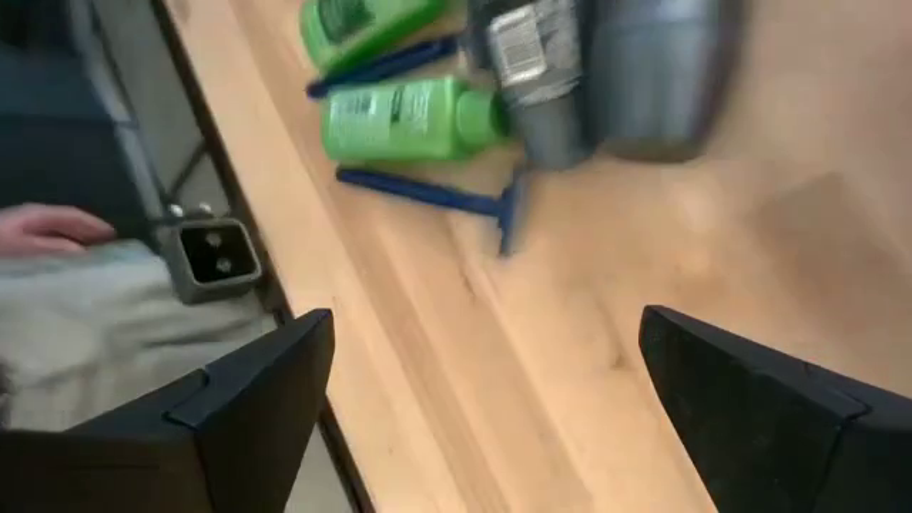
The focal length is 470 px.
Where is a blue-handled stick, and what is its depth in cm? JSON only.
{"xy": [443, 198], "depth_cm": 21.4}
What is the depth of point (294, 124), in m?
0.265
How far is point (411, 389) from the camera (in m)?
0.243
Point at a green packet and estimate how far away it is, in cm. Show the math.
Position in the image: (406, 117)
Opposite edges: (409, 80), (416, 161)
Span in pixels = √((416 - 409)² + (161 - 80)²) = 81 px
Real span ≈ 3.6 cm
Depth = focal length × real span / span in pixels = 470 × 3.6 / 81 = 20.9 cm
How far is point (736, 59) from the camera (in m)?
0.151
